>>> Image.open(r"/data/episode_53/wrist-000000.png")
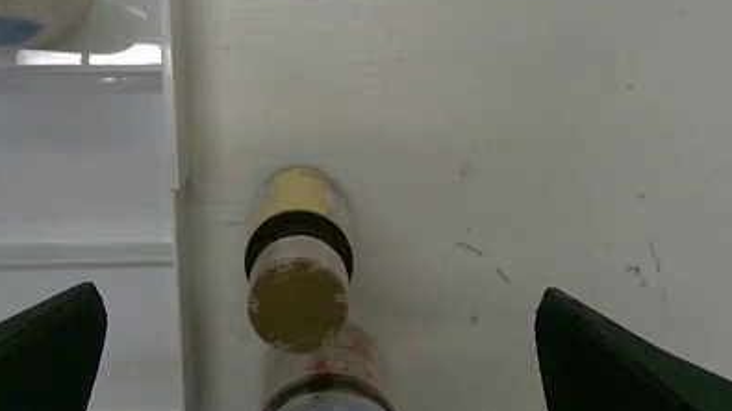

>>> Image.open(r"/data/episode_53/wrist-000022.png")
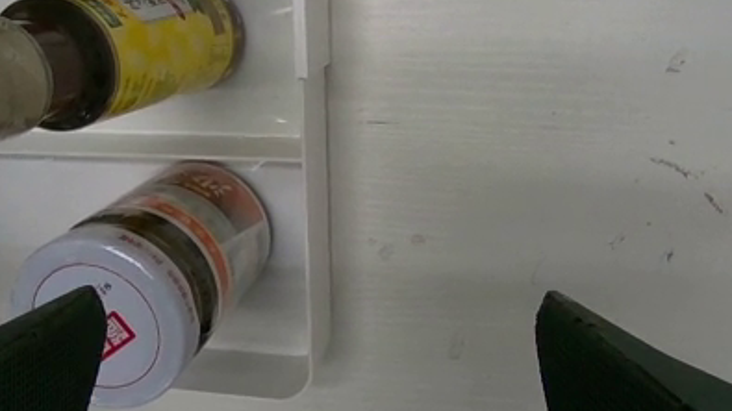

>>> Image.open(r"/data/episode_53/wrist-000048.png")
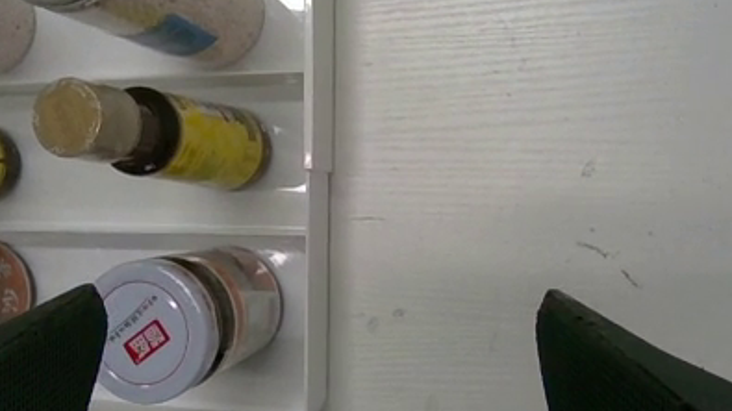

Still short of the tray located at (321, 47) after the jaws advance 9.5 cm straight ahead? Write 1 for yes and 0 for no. 1
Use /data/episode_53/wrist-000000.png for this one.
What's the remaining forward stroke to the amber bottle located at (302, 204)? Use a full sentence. Counting only the direction the gripper points, the amber bottle located at (302, 204) is ahead of the jaw tips by 8 cm.
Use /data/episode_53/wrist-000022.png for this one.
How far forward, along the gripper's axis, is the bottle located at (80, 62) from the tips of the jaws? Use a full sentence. Only counting the approach direction, the bottle located at (80, 62) is forward of the fingertip plane by 7 cm.
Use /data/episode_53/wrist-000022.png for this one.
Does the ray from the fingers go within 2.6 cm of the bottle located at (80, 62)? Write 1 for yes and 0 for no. 0
